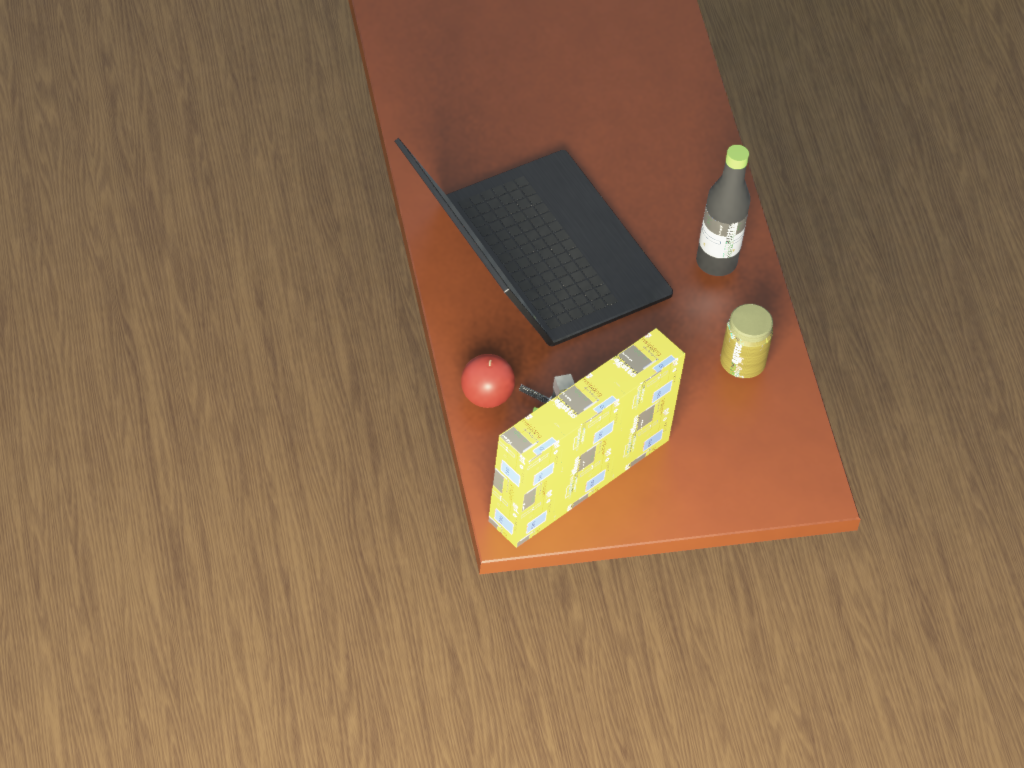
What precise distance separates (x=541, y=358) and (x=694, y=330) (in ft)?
0.743

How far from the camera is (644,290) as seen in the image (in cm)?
481.0

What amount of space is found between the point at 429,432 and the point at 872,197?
3.138ft

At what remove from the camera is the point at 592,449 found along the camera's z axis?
4.499m

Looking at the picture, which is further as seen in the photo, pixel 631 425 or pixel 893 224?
pixel 893 224

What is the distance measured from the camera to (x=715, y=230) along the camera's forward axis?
4.780 m

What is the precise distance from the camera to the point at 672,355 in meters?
4.507

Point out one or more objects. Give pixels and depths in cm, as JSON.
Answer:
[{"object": "jar", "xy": [747, 341], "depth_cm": 467.5}, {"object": "box", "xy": [585, 437], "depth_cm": 445.8}]

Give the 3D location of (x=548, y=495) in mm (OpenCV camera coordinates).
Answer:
(48, 148, 4495)

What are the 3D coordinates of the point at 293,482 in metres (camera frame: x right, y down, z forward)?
(-0.353, 0.159, 5.483)

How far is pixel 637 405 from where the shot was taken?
4511mm

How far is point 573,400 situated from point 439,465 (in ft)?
3.621

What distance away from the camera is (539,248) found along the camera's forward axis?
4.841 m

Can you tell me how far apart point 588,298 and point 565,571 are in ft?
2.478

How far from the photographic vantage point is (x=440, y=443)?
18.225 feet

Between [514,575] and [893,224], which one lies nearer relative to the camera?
[514,575]

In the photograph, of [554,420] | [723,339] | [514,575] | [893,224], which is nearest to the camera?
[554,420]

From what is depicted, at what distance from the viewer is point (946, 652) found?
5.381m
